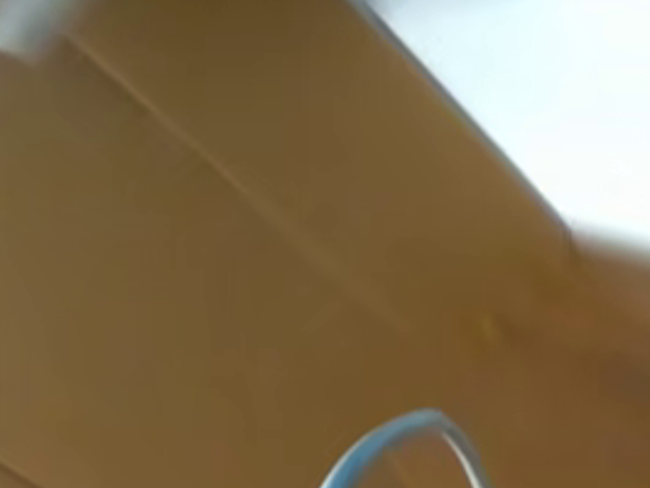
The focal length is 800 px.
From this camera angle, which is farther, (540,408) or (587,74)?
(540,408)

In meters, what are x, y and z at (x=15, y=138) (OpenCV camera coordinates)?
(-0.299, -0.101, 0.761)

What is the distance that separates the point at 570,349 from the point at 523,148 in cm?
22.5

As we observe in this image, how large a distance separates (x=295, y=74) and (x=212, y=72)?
8.7 cm

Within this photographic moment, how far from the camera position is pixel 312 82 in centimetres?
84.6

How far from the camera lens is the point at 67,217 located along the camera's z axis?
78.5 centimetres

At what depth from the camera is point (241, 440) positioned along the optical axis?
34.49 inches

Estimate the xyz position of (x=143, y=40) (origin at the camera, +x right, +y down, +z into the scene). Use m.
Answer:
(-0.178, -0.197, 0.786)

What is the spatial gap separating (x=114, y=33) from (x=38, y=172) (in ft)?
0.50

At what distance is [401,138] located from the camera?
0.89 m

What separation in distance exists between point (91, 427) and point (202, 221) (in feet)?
0.81

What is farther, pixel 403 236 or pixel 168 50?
pixel 403 236

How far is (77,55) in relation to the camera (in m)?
0.77

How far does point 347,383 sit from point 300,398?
0.189 ft

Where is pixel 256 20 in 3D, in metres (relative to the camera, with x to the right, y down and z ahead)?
(-0.070, -0.221, 0.815)

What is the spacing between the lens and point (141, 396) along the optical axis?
83.1cm

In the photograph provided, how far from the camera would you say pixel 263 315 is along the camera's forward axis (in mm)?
868

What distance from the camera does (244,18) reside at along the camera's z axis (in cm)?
81.1

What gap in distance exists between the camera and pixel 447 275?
3.069 feet

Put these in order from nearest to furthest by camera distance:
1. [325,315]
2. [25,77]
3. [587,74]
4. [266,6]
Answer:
[587,74] → [25,77] → [266,6] → [325,315]

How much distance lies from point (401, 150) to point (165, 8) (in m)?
0.29

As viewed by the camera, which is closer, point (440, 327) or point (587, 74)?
point (587, 74)

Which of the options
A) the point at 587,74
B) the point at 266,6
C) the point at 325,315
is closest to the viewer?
the point at 587,74
